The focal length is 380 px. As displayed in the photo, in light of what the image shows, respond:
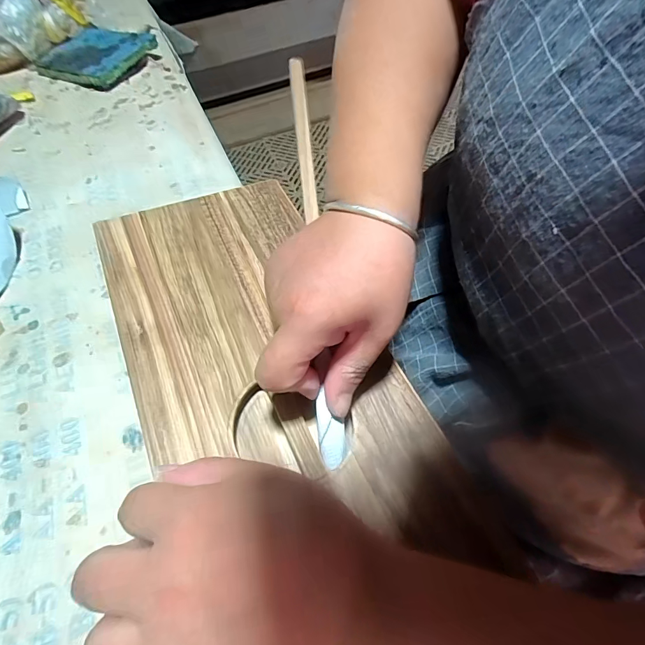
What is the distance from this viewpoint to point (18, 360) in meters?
0.27

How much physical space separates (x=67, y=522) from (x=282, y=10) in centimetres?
192.6

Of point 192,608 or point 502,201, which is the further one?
point 502,201

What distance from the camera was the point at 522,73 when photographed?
6.52 inches

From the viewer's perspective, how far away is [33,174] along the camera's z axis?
0.38 m

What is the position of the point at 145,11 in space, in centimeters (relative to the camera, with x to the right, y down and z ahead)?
(-33.1, -58.1, 71.0)

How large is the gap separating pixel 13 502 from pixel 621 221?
334 mm

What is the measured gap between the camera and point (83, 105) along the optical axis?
449mm

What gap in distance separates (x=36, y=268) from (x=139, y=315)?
0.14 metres

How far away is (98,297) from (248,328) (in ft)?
0.44

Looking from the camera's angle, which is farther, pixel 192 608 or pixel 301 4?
pixel 301 4

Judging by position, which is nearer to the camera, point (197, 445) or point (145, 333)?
point (197, 445)

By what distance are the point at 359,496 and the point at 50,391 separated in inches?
8.49

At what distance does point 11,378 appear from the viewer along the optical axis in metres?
0.26

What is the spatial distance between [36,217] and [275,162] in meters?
1.36

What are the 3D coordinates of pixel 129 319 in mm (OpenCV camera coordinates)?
(-130, -2, 256)

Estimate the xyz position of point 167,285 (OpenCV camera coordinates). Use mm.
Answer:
(-112, -26, 274)

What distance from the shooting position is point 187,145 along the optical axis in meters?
0.40

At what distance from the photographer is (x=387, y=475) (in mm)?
209

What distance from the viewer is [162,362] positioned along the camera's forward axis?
24.0cm

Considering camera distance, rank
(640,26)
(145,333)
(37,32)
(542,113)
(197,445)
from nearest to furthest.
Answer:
1. (640,26)
2. (542,113)
3. (197,445)
4. (145,333)
5. (37,32)

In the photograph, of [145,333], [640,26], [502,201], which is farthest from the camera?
[145,333]

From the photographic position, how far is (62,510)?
220mm
